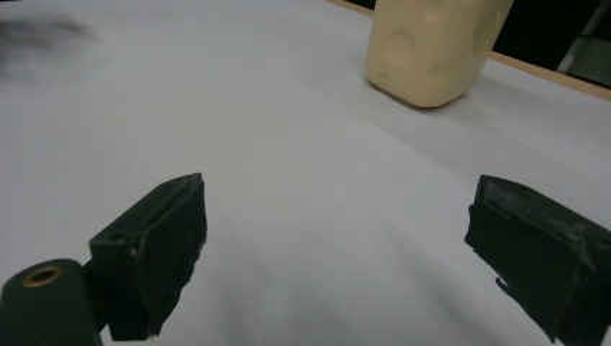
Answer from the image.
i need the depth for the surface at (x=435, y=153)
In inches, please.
Its depth is about 8.8 in.
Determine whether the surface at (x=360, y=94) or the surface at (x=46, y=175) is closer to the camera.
The surface at (x=46, y=175), I think.
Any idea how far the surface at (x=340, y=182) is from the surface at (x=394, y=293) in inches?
That's roughly 2.9 in.
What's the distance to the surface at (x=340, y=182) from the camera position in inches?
Its depth is about 7.7 in.
